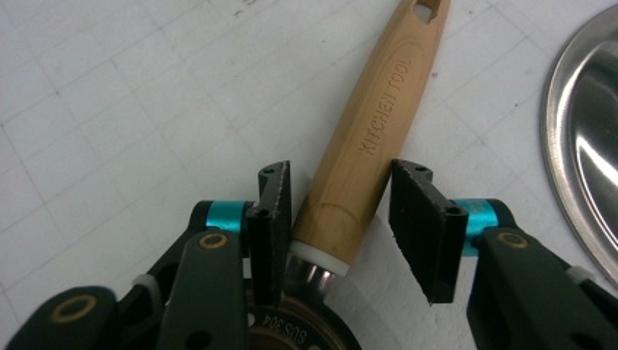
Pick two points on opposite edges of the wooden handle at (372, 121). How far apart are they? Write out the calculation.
Real span ≈ 2.3 cm
Endpoints: (344, 109), (406, 136)
Span in pixels = √((406 - 344)² + (136 - 109)²) = 68 px
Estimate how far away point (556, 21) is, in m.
0.130
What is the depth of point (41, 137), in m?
0.121
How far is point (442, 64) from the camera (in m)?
0.126
